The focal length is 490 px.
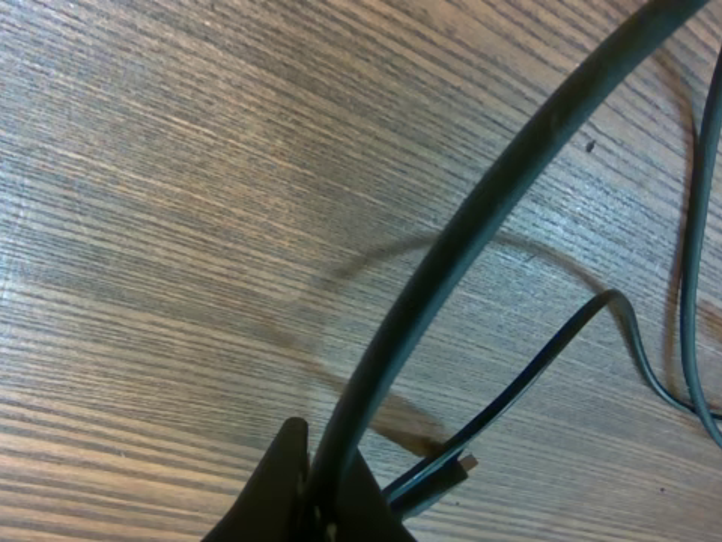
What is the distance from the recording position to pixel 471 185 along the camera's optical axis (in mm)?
131

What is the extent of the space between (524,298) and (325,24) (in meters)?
0.10

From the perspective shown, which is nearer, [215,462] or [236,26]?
[236,26]

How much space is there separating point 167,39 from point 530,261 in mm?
112

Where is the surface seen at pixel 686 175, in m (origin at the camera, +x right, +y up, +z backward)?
(0.094, 0.028, -0.149)

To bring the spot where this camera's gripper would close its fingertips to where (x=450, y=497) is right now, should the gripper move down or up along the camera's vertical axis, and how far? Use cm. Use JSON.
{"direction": "down", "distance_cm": 5.4}

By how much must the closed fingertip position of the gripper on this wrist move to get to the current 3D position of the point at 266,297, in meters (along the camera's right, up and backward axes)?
(-0.016, 0.027, -0.034)

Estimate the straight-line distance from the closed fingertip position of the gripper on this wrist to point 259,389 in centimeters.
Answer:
5.2

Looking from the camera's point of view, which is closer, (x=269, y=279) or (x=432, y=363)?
(x=269, y=279)

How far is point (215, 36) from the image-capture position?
9.8 cm

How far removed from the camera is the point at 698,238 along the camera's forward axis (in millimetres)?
161

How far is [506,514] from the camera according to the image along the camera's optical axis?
0.683ft

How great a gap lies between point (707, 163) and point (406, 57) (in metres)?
0.10

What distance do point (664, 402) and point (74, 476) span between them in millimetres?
214

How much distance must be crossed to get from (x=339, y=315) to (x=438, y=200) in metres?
0.04

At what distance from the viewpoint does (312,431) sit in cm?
15.7

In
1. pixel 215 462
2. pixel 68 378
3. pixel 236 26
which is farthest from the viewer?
pixel 215 462

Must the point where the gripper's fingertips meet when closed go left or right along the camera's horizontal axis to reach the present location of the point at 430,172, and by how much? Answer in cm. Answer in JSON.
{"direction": "right", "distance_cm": 2.6}

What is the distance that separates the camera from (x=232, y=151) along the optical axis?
4.30 inches

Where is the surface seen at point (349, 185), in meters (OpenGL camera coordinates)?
(-0.003, 0.021, -0.121)

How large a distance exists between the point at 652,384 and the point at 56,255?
204 millimetres

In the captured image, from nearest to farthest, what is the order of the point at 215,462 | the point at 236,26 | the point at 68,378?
the point at 236,26 → the point at 68,378 → the point at 215,462

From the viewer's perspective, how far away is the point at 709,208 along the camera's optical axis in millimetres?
158

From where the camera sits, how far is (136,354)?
12.6cm

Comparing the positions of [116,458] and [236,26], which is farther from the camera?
[116,458]

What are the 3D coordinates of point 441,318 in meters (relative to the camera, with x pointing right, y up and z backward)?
(0.024, -0.014, -0.149)

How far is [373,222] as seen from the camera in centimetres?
12.8
